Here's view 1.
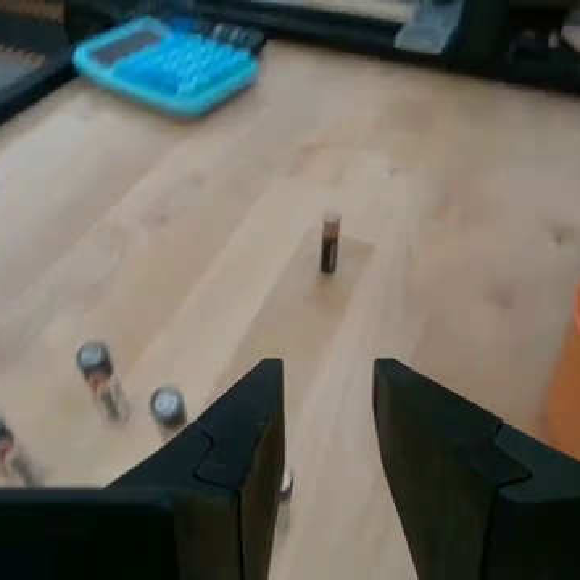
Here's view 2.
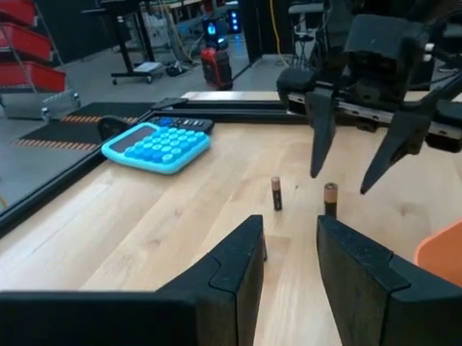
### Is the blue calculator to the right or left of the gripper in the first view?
left

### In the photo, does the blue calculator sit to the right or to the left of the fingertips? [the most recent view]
left

